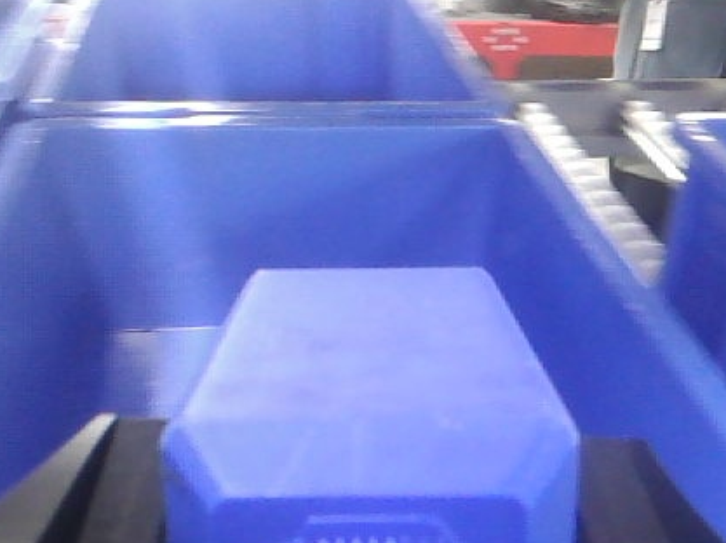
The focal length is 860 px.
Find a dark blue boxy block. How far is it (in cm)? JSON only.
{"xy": [373, 448], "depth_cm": 8.4}
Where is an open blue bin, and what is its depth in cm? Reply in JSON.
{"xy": [73, 272], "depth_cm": 59.3}
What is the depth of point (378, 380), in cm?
9.5
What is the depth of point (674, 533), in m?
0.096
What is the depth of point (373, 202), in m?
0.605
